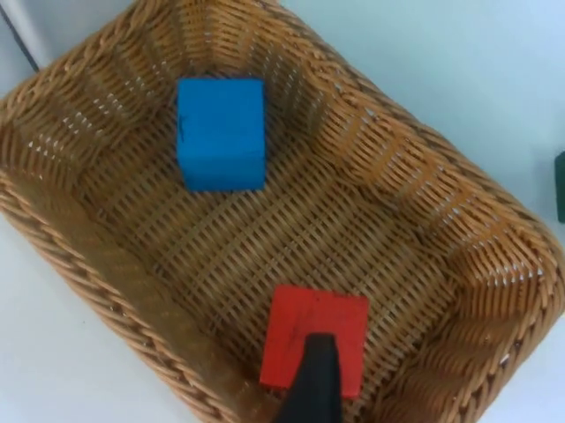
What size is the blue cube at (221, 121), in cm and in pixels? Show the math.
True size ~ 6.7 cm
Edge pixels: (221, 79), (221, 189)
Apparent size = 189 - 79 = 110 px
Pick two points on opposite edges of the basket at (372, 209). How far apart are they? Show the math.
True size ~ 19.4 cm
Edge pixels: (150, 365), (382, 93)
Apparent size = sqrt((382 - 150)**2 + (365 - 93)**2) = 358 px
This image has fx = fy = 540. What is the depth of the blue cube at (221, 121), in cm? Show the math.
Distance from the camera = focal length * true size / apparent size = 540 * 6.7 / 110 = 32.9 cm
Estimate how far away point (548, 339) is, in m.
0.34
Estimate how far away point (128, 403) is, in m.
0.31
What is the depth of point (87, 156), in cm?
34.4
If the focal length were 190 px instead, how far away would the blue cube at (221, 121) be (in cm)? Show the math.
Distance from the camera = focal length * true size / apparent size = 190 * 6.7 / 110 = 11.6 cm
